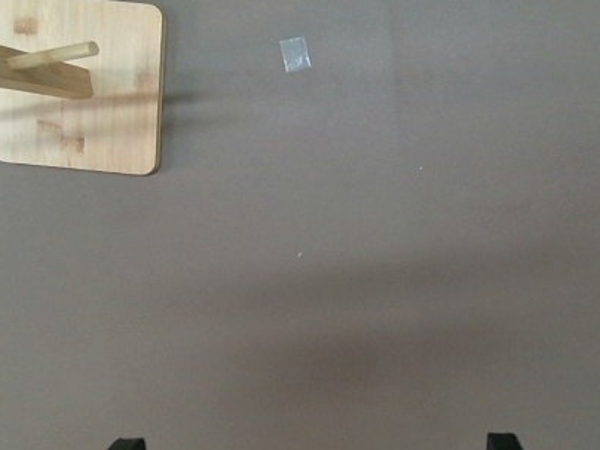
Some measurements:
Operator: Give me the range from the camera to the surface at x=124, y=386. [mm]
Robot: 612mm
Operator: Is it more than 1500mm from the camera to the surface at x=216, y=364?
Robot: nope
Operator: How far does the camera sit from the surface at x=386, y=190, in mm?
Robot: 557mm
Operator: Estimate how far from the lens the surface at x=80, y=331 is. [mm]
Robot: 610mm
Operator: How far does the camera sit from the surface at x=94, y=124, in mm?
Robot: 575mm
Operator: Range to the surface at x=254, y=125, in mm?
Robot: 564mm
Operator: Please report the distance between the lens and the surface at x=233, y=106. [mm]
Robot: 563mm
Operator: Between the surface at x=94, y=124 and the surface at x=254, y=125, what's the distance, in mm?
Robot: 154mm
